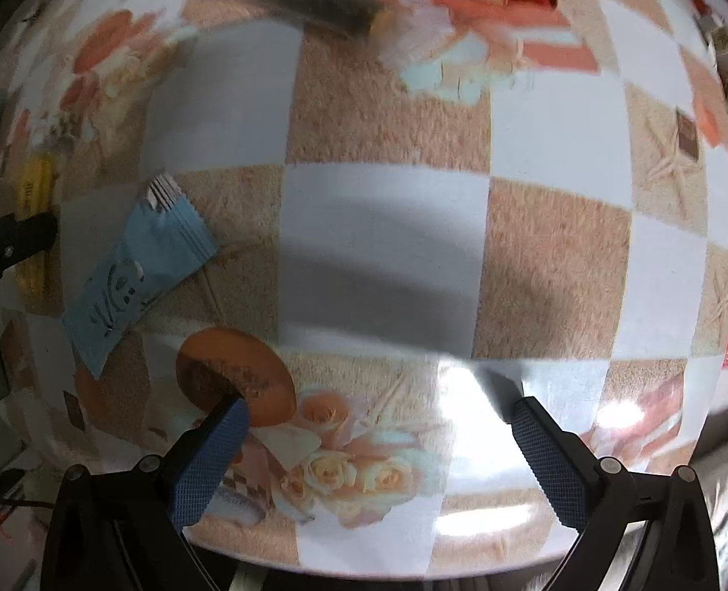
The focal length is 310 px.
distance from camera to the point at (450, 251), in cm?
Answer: About 12 cm
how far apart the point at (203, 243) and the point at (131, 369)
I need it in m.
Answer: About 0.09 m
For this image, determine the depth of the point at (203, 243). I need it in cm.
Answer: About 12 cm
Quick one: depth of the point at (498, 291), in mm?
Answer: About 121 mm
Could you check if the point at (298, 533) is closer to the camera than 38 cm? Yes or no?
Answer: Yes
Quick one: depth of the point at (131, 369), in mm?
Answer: About 137 mm
